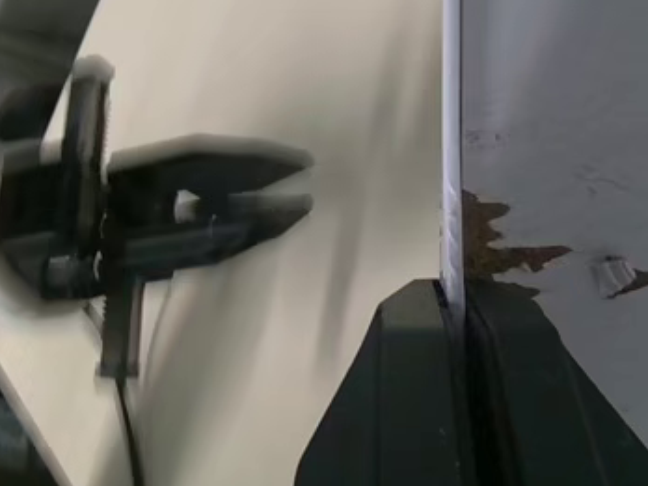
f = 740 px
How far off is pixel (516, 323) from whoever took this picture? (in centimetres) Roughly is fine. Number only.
8
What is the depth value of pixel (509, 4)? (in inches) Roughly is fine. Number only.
5
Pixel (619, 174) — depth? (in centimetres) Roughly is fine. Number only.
12
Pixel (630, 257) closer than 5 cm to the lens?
Nope.
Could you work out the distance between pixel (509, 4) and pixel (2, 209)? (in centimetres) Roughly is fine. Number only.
17
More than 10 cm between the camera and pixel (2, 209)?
Yep.
